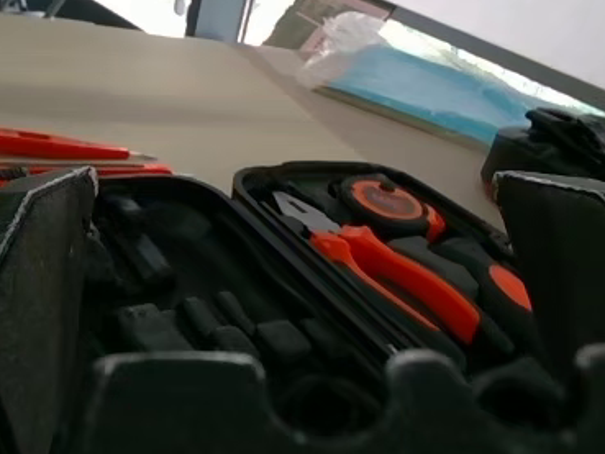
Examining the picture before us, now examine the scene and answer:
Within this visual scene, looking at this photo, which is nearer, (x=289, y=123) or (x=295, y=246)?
(x=295, y=246)

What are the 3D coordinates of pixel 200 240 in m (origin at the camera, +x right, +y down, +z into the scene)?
(-0.049, 0.006, 0.314)

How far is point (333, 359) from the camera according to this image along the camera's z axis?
259 mm

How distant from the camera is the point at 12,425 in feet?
0.207

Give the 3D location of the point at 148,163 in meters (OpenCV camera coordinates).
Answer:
(-0.100, -0.042, 0.414)

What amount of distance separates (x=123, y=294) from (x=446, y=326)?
145mm

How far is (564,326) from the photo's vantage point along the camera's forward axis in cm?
8.6

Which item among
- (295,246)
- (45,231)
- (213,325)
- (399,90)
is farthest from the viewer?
(399,90)

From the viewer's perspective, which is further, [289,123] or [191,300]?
[289,123]

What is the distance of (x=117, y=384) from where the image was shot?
0.050 m

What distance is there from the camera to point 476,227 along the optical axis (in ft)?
1.291

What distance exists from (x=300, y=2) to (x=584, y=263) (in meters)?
1.130

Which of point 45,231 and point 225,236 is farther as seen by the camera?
point 225,236

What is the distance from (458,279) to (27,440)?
28.5 centimetres

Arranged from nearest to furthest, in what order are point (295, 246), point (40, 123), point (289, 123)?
point (295, 246) → point (40, 123) → point (289, 123)

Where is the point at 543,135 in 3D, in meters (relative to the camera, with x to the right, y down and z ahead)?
(0.186, -0.072, 0.510)

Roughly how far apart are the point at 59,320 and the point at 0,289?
0.019 m

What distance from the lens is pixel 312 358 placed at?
257 millimetres

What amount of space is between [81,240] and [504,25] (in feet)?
3.260

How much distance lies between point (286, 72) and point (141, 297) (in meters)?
0.488

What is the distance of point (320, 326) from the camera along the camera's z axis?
270 millimetres

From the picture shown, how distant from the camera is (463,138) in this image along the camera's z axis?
0.645 m

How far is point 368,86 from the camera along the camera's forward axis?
67.9cm
